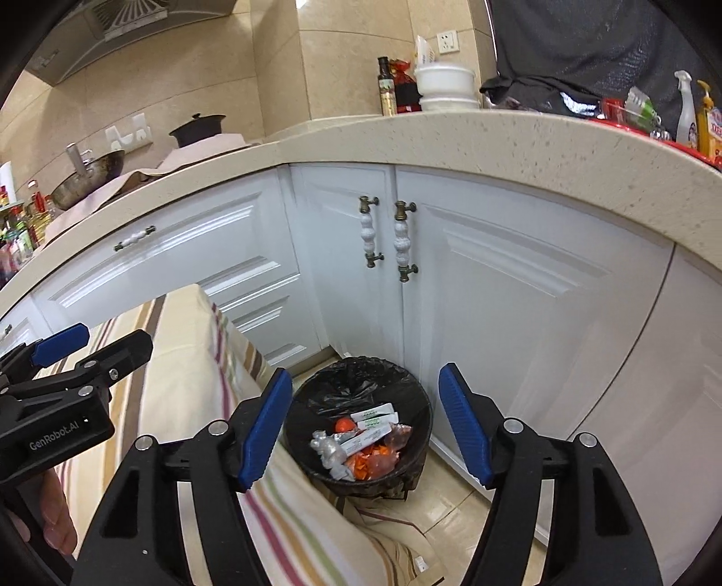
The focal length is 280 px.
### Is pixel column 298, row 349 less than 28 inches away from where the picture was taken?
A) No
B) Yes
A) No

### distance from the speckled beige countertop at column 519, row 135 to pixel column 298, row 349?
A) 19.1 inches
B) 34.6 inches
C) 10.6 inches
D) 62.7 inches
B) 34.6 inches

### What's the distance between pixel column 548, row 348 and pixel column 408, row 227?
A) 9.6 inches
B) 18.8 inches
A) 9.6 inches

### I'd like to know the distance between pixel column 554, row 359 and pixel column 583, row 385.
A) 1.8 inches
B) 0.9 inches
A) 1.8 inches

### Compute the depth of the speckled beige countertop at column 519, row 135 in camera coordinates.
A) 3.8 inches
B) 6.4 inches
C) 2.3 inches
B) 6.4 inches

### Could you check if pixel column 586, row 190 is closer to the camera than 13 inches?
A) Yes
B) No
A) Yes

### Pixel column 408, row 227 further away than pixel column 583, row 385?
A) Yes
B) No
A) Yes

### Which is the more faraway one, pixel column 461, row 367 or pixel column 554, row 359?
A) pixel column 461, row 367
B) pixel column 554, row 359
A) pixel column 461, row 367

